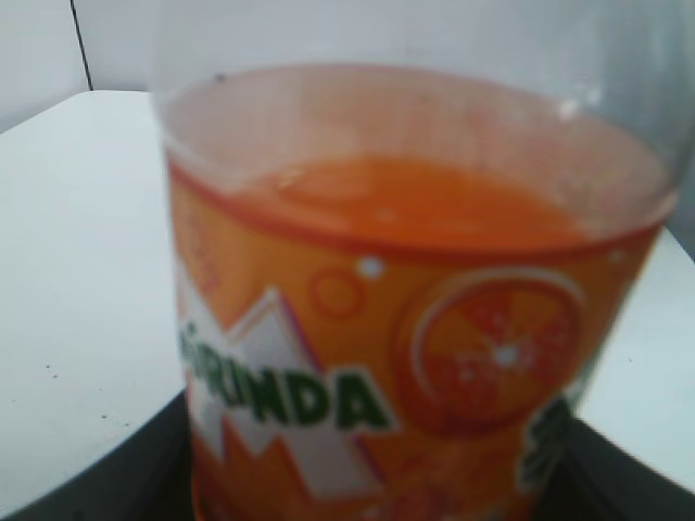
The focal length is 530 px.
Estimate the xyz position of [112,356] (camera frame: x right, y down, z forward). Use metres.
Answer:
(-0.113, 0.055, 0.259)

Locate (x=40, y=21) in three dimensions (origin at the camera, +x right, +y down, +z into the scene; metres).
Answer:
(-0.322, -0.233, 0.565)

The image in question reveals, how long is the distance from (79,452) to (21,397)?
0.045 metres

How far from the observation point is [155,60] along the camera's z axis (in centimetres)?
58.3

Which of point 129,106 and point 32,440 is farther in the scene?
point 129,106

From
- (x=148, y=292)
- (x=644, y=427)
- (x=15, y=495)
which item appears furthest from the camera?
(x=148, y=292)

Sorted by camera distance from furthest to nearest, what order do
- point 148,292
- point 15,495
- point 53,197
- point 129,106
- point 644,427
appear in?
1. point 129,106
2. point 53,197
3. point 148,292
4. point 644,427
5. point 15,495

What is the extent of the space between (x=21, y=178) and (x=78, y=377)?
9.62 inches

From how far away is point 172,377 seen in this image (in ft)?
0.817

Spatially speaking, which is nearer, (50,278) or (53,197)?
(50,278)

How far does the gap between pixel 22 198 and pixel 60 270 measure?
113 mm

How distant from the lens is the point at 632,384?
25.8cm

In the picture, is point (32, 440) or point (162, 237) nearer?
point (32, 440)

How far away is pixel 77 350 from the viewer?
26.2 cm

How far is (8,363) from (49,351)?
1.7cm

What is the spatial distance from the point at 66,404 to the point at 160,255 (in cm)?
11.9

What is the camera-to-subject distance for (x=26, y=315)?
0.925ft

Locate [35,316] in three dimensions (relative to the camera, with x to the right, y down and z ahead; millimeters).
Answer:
(-163, 39, 282)

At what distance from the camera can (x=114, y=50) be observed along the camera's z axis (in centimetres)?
62.4

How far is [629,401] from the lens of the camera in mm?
250

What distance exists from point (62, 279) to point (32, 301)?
0.022 m

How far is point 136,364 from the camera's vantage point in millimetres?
255

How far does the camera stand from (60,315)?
0.283 meters
